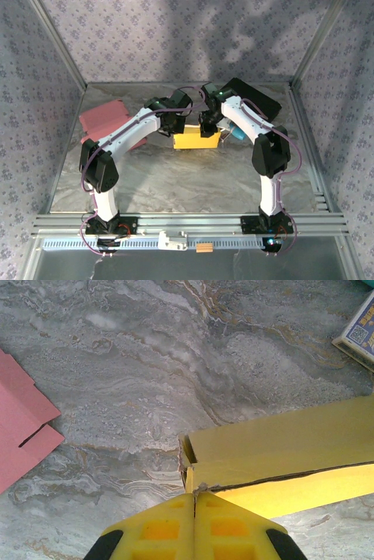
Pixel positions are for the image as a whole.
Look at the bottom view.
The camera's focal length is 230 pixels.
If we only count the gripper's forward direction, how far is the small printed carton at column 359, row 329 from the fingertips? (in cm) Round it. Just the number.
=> 17
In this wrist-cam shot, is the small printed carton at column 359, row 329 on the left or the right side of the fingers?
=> right
